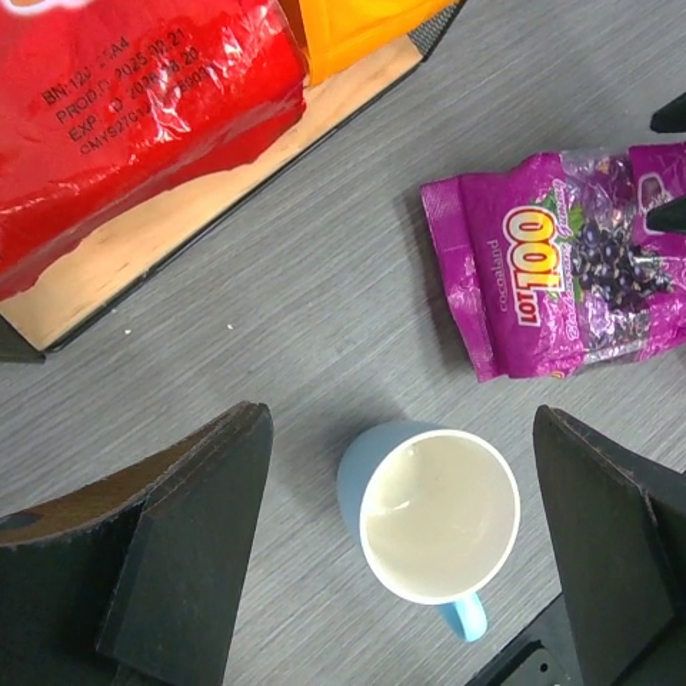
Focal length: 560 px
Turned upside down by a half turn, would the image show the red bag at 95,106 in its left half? no
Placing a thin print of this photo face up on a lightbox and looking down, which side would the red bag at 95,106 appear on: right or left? left
